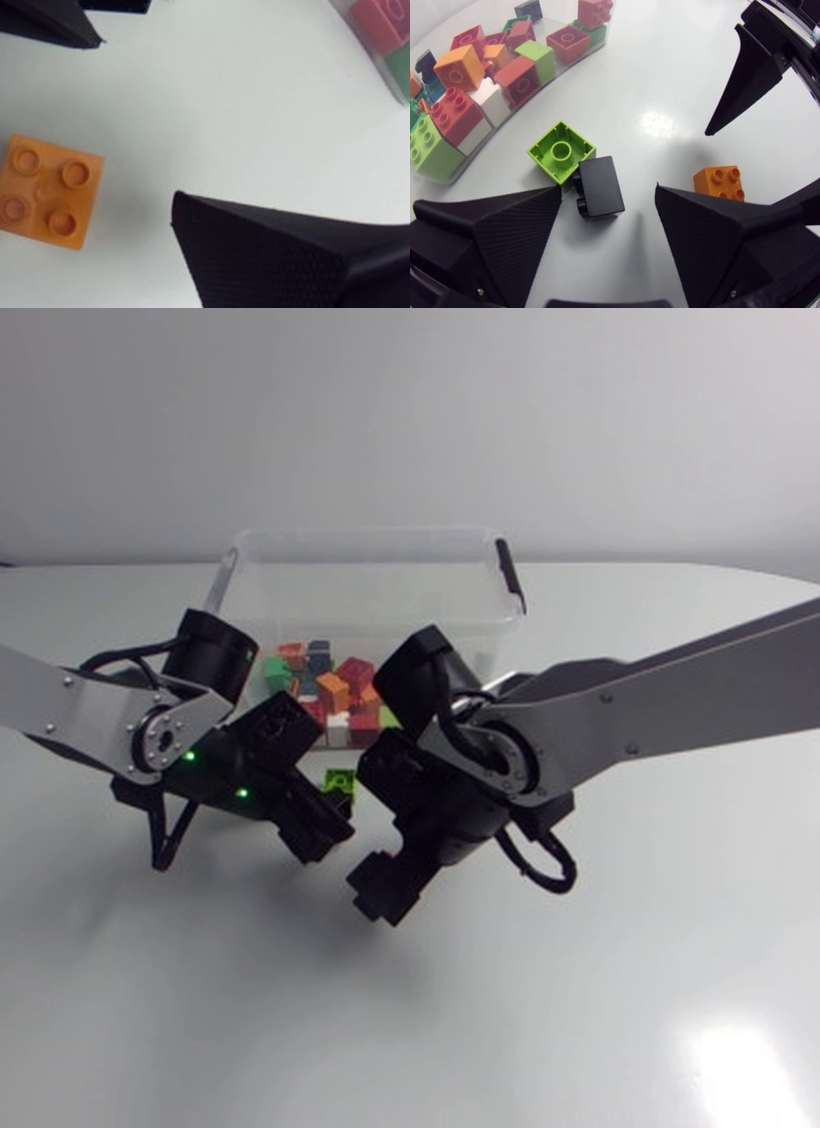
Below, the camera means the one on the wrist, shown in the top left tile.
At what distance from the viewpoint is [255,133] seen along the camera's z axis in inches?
6.10

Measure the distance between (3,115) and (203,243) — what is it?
8.6 cm

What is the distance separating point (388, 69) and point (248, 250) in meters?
0.156

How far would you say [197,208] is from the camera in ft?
0.319

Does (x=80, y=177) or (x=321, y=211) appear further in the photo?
(x=321, y=211)

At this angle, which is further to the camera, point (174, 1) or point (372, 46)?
point (372, 46)

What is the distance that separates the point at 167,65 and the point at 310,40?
78 mm

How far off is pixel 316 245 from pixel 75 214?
0.075m

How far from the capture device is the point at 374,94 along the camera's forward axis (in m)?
0.185

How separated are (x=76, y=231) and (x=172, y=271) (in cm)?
4.6

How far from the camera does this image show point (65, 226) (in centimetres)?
10.6

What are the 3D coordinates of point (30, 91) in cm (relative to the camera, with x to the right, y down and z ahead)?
(-6.5, -2.3, 12.5)

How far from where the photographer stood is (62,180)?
0.108m

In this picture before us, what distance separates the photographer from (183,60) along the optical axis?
0.148 meters

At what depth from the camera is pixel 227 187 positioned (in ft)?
0.484

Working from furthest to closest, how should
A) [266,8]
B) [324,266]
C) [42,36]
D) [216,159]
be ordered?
[266,8], [216,159], [42,36], [324,266]

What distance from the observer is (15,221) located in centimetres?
10.0

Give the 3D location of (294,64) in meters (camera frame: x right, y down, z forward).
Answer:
(0.044, -0.040, 0.168)

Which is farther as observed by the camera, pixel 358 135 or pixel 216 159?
pixel 358 135

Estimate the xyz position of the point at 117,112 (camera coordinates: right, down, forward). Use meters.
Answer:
(-0.033, -0.016, 0.136)

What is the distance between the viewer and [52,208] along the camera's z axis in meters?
0.106

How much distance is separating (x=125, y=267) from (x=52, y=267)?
2.7 centimetres

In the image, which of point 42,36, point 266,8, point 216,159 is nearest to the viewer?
point 42,36
